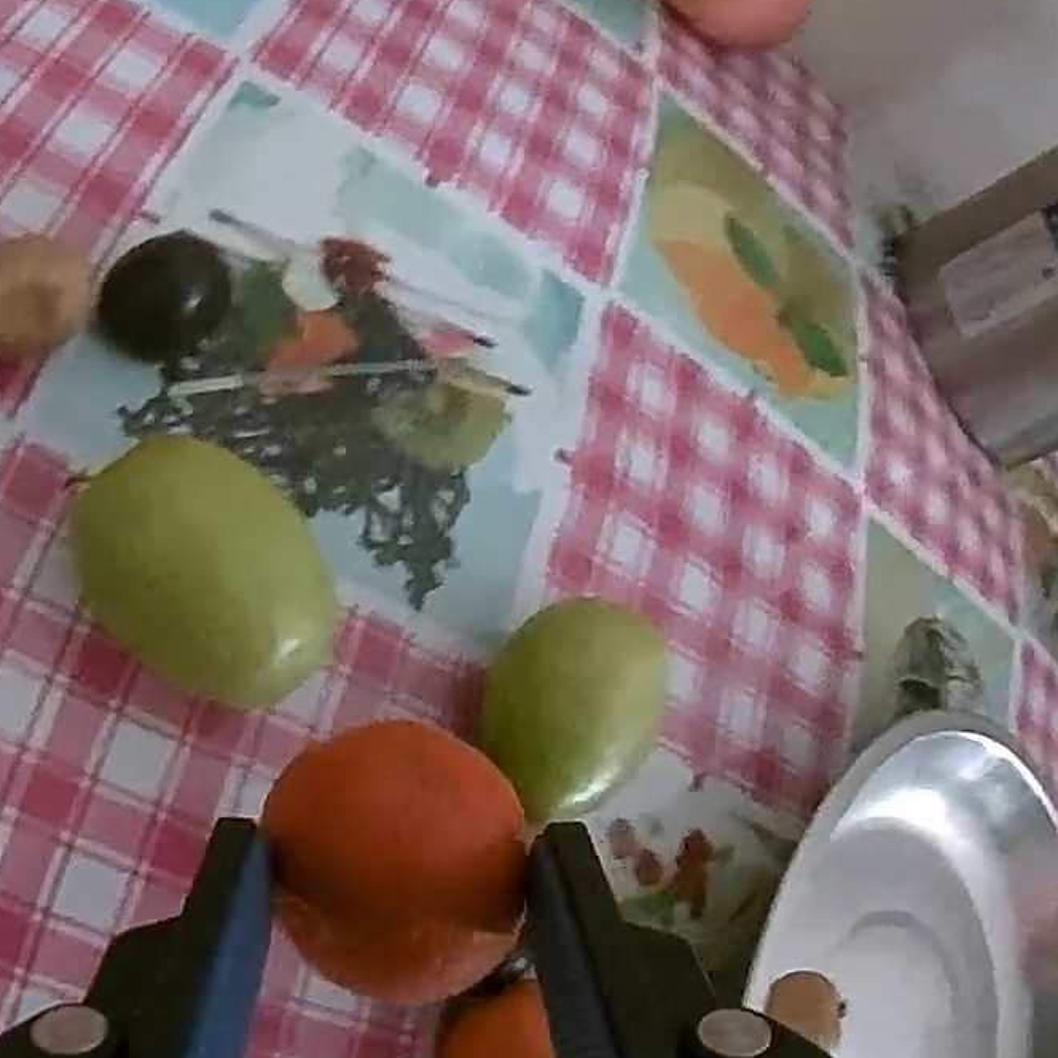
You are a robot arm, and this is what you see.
Which way should the green fruit seen at (207, 577) slide to reach the nearer side edge of the photo, right or left? Left
Suppose the gripper picks items starting from the bottom of the frame and working up. Which of the green fruit seen at (207, 577) or the small orange fruit seen at (392, 829) does it pick first? The small orange fruit
The gripper is over the green fruit seen at (207, 577) and must go to the small orange fruit seen at (392, 829). Which way across the image should it move, right or left? Right
